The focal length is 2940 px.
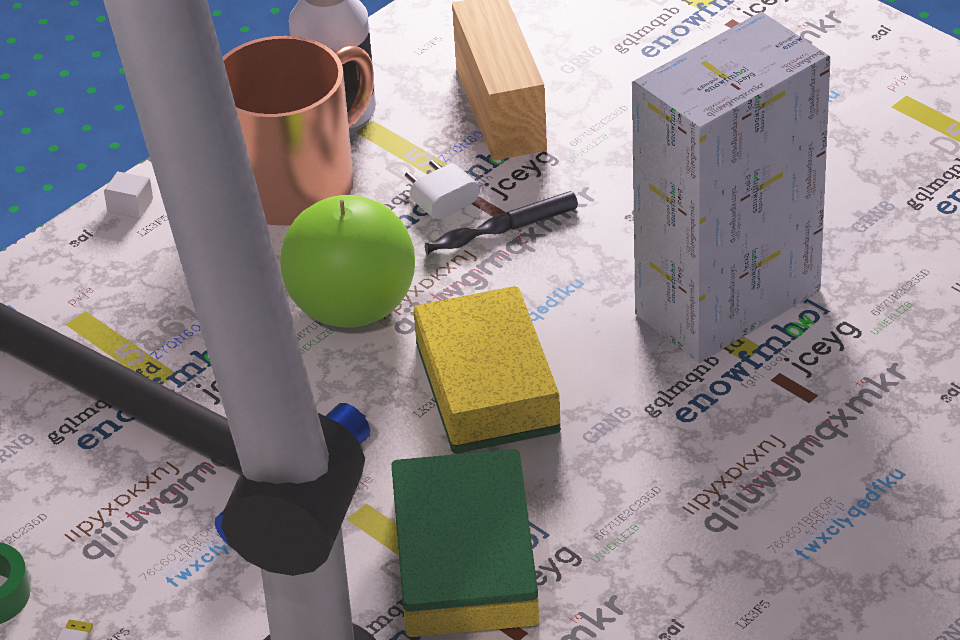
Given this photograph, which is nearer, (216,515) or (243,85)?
(216,515)

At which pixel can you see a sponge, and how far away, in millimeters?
[464,543], 1634 millimeters

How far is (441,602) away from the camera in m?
1.602

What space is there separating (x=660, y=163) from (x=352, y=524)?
274 millimetres

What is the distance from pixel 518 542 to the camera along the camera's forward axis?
163.2cm

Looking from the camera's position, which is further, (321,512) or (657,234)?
(657,234)

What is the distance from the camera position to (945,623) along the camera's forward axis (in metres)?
1.611

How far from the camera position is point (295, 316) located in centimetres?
182.1

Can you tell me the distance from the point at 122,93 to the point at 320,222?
1765 mm

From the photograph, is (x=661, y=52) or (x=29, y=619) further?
(x=661, y=52)

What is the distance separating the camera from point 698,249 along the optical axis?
1.711m

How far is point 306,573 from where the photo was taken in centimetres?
148.5

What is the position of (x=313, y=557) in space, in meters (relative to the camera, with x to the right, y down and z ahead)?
(-0.083, 0.118, 1.457)

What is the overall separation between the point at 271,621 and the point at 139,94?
0.346 m

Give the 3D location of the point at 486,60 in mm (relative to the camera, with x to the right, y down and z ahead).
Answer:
(4, -169, 1914)

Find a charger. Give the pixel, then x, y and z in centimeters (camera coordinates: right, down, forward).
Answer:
[443,190], at (-2.3, -8.3, 187.6)

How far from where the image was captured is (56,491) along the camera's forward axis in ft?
5.635

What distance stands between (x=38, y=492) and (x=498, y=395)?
27.5 cm

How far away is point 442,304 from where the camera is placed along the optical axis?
1.775 m
